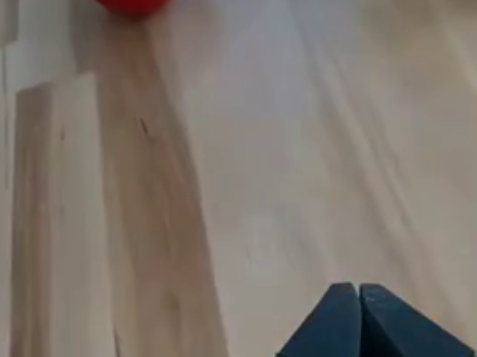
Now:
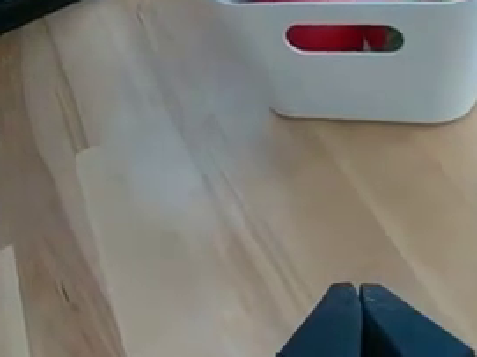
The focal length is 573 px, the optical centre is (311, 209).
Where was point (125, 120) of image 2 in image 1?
out of view
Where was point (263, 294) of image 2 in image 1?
[350, 162]
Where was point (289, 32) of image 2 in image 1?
out of view
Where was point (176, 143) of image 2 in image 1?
out of view
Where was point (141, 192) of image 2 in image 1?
[233, 38]
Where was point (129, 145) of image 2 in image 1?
out of view
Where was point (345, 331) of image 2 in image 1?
on the gripper
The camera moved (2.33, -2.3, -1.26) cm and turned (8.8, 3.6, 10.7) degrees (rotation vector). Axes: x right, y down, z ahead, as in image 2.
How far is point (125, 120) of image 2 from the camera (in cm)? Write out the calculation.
In image 1: out of view, so can't triangulate
Depth by eye ≈ 35.8 cm
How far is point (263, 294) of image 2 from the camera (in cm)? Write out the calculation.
In image 1: (350, 162)
Lens distortion: small
With the camera's turn undone = (350, 162) rotated by (-8.8, -3.6, -10.7) degrees = (313, 247)
Disparity in x = 313 − 263 = 50 px
Pixels from centre = 313 − 311 = 2 px
Depth = (focal length × move right − pixels from centre × move ahead) ÷ disparity = (573 × 2.33 − 2 × (-1.26)) ÷ 50 = (1335.09 − (-2.52)) ÷ 50 = 1337.61 ÷ 50 = 26.8 cm
